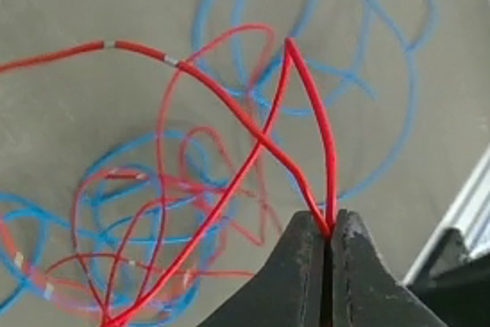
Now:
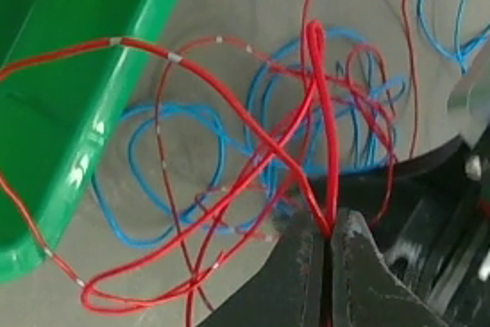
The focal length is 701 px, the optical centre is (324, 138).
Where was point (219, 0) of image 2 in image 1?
out of view
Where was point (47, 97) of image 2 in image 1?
out of view
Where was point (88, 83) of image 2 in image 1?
out of view
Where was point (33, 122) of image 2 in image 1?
out of view
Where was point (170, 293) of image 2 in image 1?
out of view
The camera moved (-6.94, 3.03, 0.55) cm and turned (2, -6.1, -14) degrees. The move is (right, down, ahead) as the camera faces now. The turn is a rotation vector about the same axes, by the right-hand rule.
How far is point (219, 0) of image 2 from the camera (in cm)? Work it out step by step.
Same point in image 1: out of view, so can't triangulate
Estimated depth: about 29.4 cm
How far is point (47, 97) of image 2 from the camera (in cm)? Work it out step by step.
Same point in image 1: out of view, so can't triangulate
Estimated depth: about 21.6 cm
